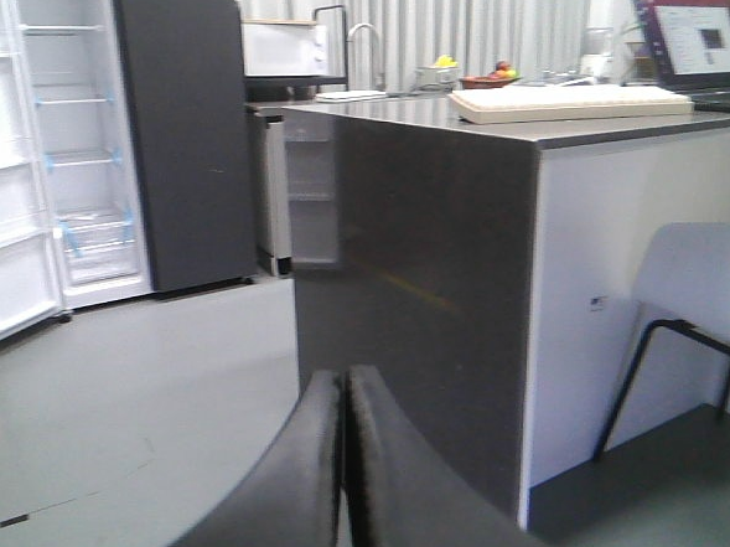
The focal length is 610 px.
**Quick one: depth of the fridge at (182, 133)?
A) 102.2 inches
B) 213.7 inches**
A

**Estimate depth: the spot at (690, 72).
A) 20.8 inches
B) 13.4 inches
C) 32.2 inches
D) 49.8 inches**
D

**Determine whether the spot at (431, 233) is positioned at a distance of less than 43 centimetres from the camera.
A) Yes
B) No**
B

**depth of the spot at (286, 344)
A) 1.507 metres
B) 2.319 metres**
B

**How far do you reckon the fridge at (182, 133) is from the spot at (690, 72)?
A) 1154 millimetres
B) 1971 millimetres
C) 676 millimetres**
B

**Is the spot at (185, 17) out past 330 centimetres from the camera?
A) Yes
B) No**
B

